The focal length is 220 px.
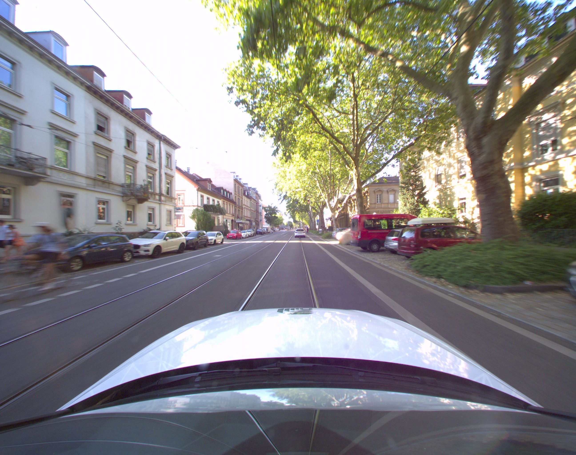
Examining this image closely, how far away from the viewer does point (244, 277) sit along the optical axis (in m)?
6.79

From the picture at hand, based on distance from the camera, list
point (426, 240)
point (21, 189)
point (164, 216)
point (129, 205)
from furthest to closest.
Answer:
point (164, 216)
point (129, 205)
point (21, 189)
point (426, 240)

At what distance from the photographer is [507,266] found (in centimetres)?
549

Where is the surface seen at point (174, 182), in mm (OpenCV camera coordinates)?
(-14994, -5429, 27459)

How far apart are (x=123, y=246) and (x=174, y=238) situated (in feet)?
14.0

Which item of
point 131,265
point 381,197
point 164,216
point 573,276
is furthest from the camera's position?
point 381,197

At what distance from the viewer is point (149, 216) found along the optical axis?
2356 centimetres

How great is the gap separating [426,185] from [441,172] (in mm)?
3422

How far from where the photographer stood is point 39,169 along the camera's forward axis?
12811mm

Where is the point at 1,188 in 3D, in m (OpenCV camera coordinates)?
(-13.63, -1.75, 10.10)

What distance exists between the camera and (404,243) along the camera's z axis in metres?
10.1

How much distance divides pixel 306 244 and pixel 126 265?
13.6 metres

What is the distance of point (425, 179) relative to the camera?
2774 centimetres

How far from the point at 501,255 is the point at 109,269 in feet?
46.0

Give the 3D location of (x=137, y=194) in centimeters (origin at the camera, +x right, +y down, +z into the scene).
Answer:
(-1513, -302, 2114)

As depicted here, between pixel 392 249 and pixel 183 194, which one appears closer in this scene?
pixel 392 249

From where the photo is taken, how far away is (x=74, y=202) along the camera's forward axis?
587 inches

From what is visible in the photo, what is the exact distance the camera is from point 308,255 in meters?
12.0

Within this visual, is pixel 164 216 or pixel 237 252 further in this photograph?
pixel 164 216

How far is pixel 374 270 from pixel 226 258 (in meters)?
7.30

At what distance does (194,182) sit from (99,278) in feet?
97.4

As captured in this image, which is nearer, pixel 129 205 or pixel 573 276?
pixel 573 276

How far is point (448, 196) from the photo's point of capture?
76.9 feet
